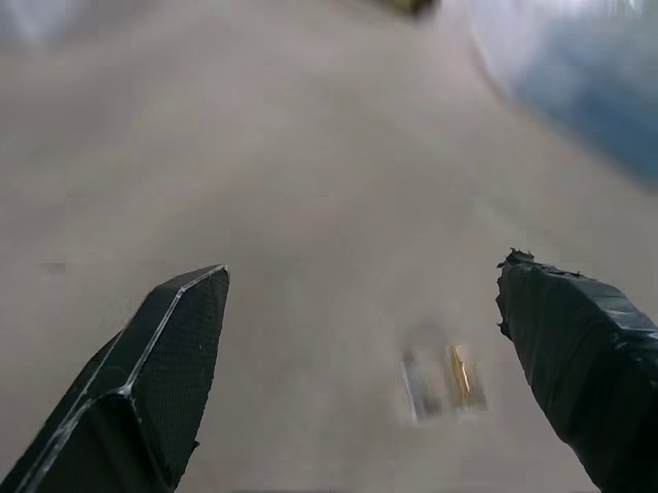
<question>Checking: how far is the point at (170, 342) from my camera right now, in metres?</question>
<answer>0.069</answer>
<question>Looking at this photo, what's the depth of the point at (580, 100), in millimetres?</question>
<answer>293</answer>
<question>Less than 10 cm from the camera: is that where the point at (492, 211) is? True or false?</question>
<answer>false</answer>
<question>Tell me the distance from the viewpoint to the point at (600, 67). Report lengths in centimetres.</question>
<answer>27.5</answer>
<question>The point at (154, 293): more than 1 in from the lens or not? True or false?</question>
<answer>true</answer>
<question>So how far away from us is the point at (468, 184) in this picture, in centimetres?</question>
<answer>27.1</answer>
